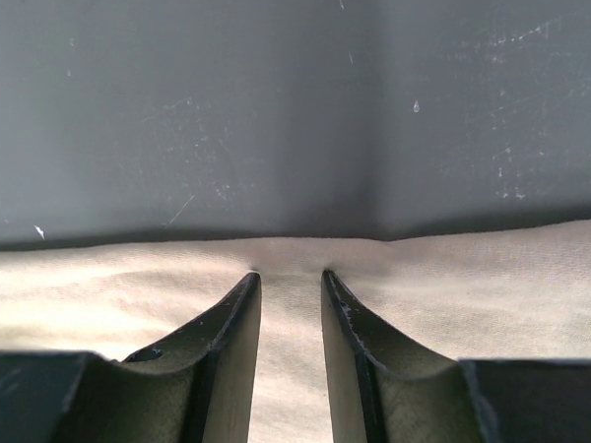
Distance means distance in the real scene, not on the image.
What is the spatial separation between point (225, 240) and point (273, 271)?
0.91 inches

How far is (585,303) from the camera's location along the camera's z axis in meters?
0.13

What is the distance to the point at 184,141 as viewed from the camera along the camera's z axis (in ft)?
0.46

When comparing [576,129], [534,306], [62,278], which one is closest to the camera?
[576,129]

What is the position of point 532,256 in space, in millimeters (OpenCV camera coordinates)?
(79, 12, 127)

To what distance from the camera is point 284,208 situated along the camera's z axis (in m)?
0.14

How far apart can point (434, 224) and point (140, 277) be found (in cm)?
11.9

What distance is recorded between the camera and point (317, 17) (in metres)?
0.11

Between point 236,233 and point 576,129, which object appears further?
point 236,233

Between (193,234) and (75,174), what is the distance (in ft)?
0.17

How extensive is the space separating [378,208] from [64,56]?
0.12 meters

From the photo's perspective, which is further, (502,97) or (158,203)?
(158,203)

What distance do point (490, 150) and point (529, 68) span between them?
24 millimetres

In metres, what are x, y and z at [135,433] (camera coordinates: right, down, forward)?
(-0.017, 0.023, 0.041)

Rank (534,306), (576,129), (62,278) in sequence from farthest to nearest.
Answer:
(62,278)
(534,306)
(576,129)

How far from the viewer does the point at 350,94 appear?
119 mm

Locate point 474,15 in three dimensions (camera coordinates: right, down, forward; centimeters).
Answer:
(4.8, -5.5, 10.2)

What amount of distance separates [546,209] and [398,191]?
47mm

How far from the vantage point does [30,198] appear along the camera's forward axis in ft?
0.55

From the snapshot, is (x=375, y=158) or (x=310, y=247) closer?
(x=375, y=158)

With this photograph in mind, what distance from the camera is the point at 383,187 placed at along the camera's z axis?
0.13 meters

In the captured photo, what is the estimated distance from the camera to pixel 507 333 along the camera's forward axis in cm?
14.4

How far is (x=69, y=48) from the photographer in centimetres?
13.2
